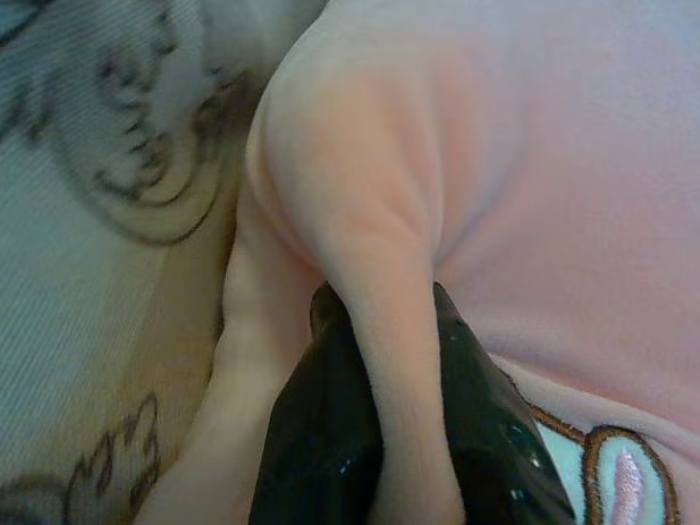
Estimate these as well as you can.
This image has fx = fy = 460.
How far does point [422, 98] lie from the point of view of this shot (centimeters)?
9.1 centimeters
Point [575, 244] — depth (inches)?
4.2 inches
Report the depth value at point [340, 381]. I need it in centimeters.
6.1 centimeters
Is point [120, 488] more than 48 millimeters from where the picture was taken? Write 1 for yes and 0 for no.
1
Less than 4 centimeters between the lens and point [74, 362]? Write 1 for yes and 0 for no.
0
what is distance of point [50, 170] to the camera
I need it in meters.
0.083 meters
